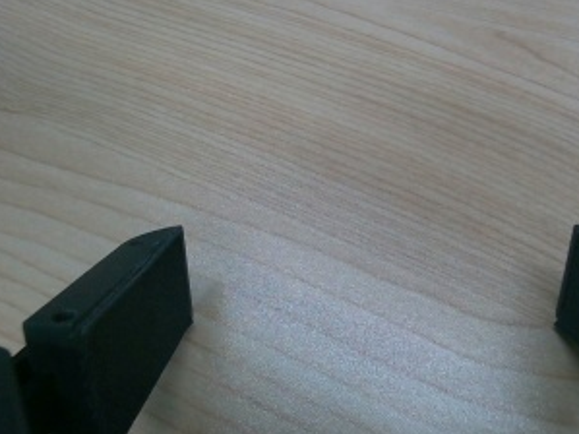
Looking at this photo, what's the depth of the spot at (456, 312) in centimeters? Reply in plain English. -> Roughly 9.8 cm.
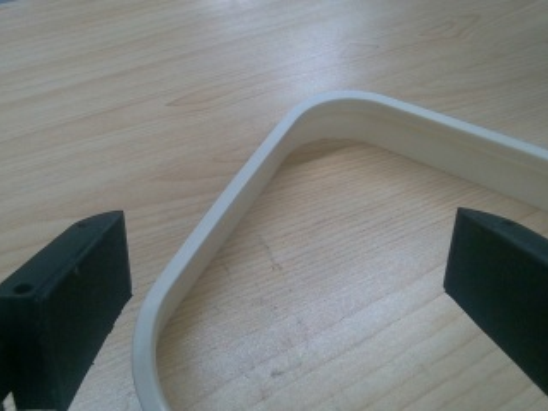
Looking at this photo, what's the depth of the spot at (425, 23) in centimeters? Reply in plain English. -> Roughly 29.3 cm.
